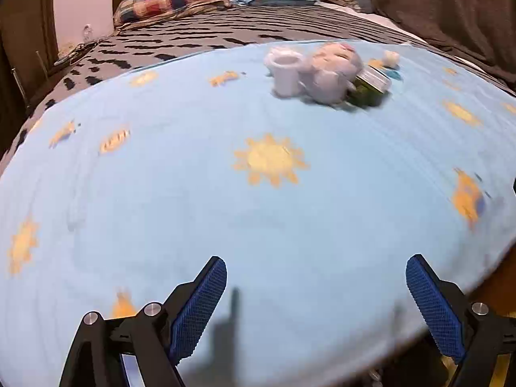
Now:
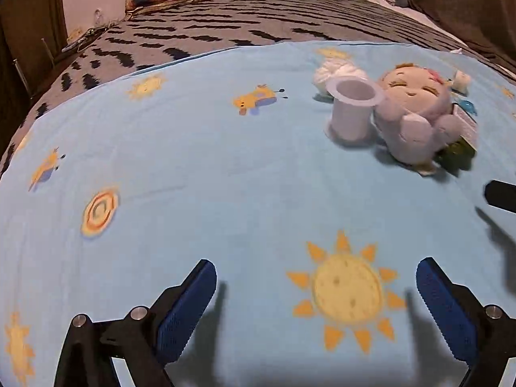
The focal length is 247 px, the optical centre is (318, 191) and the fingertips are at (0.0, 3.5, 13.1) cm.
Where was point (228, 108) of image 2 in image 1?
[205, 85]
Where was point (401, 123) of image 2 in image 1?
[315, 75]
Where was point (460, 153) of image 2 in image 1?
[366, 93]
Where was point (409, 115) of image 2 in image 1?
[322, 71]
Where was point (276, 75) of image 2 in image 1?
[241, 64]
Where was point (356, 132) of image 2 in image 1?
[289, 89]
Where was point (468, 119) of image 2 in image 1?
[380, 76]
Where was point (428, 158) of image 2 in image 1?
[337, 97]
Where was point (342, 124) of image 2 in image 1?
[279, 84]
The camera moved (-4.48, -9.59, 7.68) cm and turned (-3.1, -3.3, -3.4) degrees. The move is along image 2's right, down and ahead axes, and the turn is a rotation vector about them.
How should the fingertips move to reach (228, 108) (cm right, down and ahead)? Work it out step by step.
Same point in image 1: (205, 85)
Lens distortion: too large to triangulate
Depth by eye ≈ 23.0 cm
Right of the camera ≈ -9.2 cm
Down from the camera ≈ -8.5 cm
From the fingertips = (right, down, depth) − fingertips = (-9.2, -8.5, 23.0) − (0.0, 3.5, 13.1) = (-9.2, -12.0, 9.9) cm
Is that point where the fingertips would close? no
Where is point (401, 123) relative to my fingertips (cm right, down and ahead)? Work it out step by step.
Same point in image 1: (315, 75)
Lens distortion: too large to triangulate
Depth by eye ≈ 17.5 cm
Right of the camera ≈ 6.3 cm
Down from the camera ≈ -5.2 cm
From the fingertips = (right, down, depth) − fingertips = (6.3, -5.2, 17.5) − (0.0, 3.5, 13.1) = (6.3, -8.7, 4.4) cm
Is that point where the fingertips would close? no
